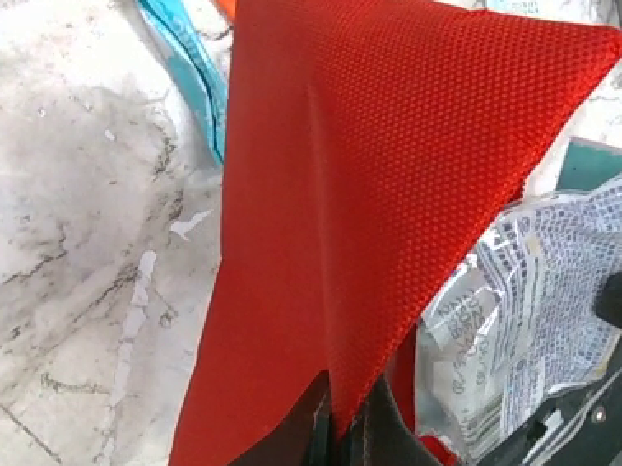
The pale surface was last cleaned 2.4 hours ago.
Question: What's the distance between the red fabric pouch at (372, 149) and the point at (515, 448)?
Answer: Around 12.9 inches.

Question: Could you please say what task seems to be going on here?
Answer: The gripper appears to be handling a red fabric item, though the exact goal isn't clear.

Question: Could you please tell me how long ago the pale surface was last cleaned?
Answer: It was last cleaned 2.4 hours ago.

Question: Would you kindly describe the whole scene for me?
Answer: A large piece of textured red fabric fills the middle of the view, with dark gripper fingers at the bottom edge. It is above a pale, marbled surface with grey veins. A teal strip-like item is near the top left, and clear plastic packaging with small print is on the right.

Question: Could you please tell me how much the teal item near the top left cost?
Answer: I'm sorry, but I can't tell its price from the photo.

